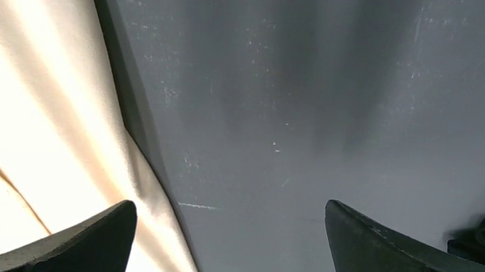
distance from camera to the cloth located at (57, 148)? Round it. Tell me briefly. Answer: 8 in.
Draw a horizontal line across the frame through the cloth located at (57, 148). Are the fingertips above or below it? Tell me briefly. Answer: In the frame, the fingertips are below the cloth located at (57, 148).
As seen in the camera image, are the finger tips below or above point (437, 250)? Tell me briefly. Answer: The finger tips appear above point (437, 250) in the camera image.
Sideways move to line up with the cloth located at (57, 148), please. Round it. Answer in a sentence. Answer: That's 4 in to the left.
